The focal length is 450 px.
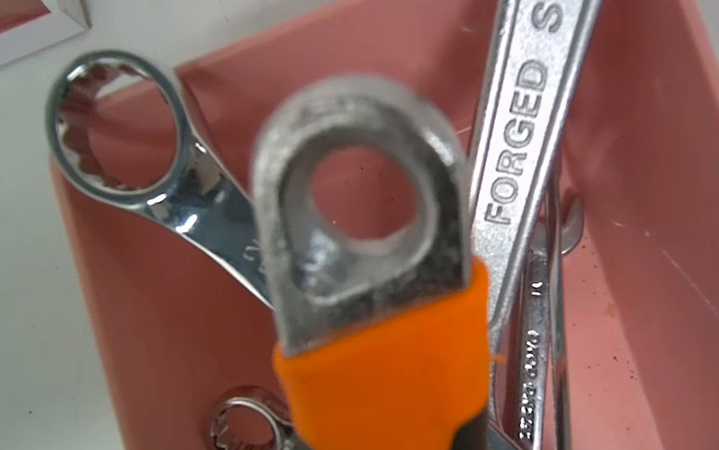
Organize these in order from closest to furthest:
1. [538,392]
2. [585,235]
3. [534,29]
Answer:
[534,29] < [538,392] < [585,235]

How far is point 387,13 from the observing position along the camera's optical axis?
0.125 m

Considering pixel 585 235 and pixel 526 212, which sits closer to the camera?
pixel 526 212

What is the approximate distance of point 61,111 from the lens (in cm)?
12.1

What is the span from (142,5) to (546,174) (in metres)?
0.202

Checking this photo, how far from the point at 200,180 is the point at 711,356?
0.148m

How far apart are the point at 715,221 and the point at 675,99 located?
3.1 cm

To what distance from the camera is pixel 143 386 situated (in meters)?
0.123

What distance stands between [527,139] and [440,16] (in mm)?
41

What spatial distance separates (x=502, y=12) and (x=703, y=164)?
6.2 centimetres

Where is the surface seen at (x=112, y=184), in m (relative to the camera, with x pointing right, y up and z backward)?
(-0.059, 0.008, -0.120)

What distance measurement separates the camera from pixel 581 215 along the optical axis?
171mm

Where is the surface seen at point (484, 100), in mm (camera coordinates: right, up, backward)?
(33, 29, -115)

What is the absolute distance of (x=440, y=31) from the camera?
133 millimetres

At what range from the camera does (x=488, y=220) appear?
119 millimetres

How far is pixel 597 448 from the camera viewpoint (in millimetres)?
157

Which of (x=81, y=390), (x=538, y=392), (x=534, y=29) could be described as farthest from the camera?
(x=81, y=390)

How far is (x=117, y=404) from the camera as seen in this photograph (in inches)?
4.55

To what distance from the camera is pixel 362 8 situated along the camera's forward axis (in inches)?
4.86

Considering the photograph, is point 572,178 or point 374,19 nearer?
point 374,19

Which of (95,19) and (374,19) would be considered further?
(95,19)

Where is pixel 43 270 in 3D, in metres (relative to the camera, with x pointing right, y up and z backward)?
(-0.140, -0.021, -0.220)

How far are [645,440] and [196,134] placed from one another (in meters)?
0.182
